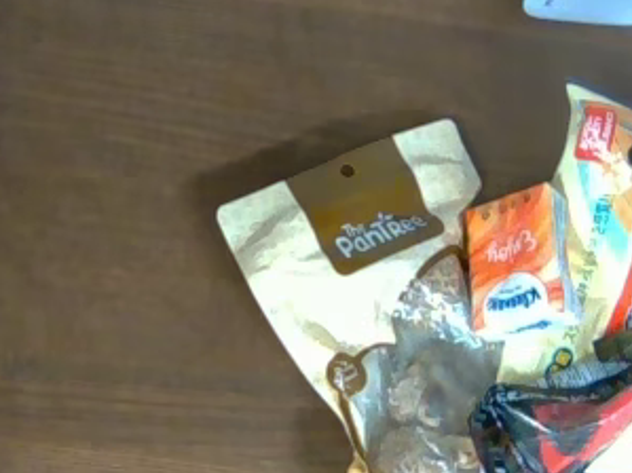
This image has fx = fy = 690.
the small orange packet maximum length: 74 mm.
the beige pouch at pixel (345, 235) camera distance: 369 mm.
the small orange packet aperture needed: 47 mm.
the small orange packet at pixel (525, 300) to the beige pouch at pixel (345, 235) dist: 98 mm.
